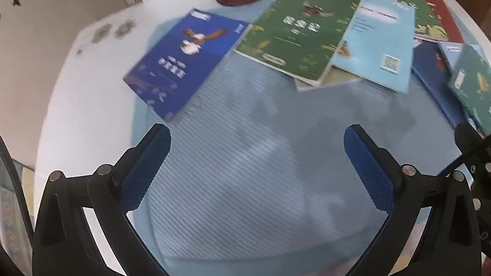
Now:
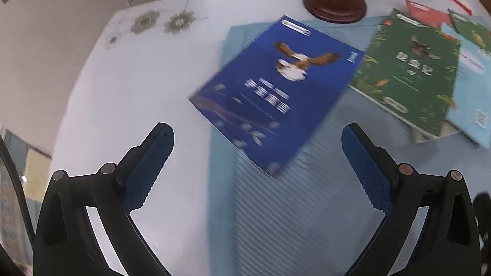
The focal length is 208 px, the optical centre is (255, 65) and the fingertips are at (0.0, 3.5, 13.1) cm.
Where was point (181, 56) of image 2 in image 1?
[123, 52]
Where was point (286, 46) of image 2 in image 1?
[190, 30]
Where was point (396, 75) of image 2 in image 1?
[279, 36]
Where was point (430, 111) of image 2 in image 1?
[312, 60]
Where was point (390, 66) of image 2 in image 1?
[275, 29]
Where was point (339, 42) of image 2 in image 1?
[232, 20]
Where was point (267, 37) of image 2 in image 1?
[178, 26]
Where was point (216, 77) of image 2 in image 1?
[141, 61]
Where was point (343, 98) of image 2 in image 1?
[227, 61]
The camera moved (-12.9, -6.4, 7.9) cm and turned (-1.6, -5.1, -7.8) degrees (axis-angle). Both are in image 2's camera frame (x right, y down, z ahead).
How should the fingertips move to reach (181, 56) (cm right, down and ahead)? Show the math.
In image 1: (123, 52)
Lens distortion: too large to triangulate
Depth by eye: about 35.8 cm
Right of the camera: about -13.3 cm
Down from the camera: about -1.7 cm
From the fingertips = (right, down, depth) - fingertips = (-13.3, -1.7, 35.8) - (0.0, 3.5, 13.1) = (-13.3, -5.2, 22.7) cm
Would the fingertips close on that exact spot? no
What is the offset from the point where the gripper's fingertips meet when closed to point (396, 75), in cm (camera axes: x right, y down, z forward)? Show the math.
In image 1: (279, 36)
Lens distortion: too large to triangulate
Depth by eye: about 25.0 cm
Right of the camera: about 20.3 cm
Down from the camera: about 1.4 cm
From the fingertips = (right, down, depth) - fingertips = (20.3, 1.4, 25.0) - (0.0, 3.5, 13.1) = (20.3, -2.1, 11.9) cm
Would the fingertips close on that exact spot? no
